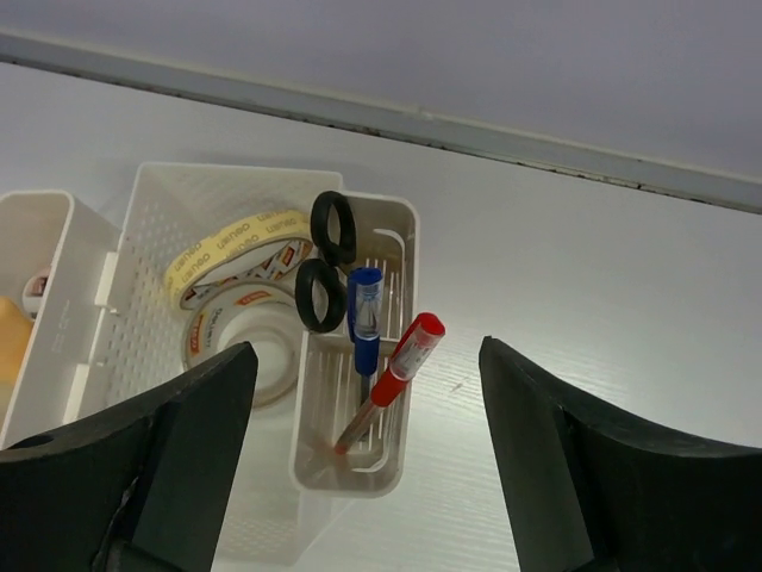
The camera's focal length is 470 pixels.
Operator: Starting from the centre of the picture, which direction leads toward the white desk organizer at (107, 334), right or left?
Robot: left
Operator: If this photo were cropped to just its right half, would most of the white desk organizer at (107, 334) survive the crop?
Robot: no
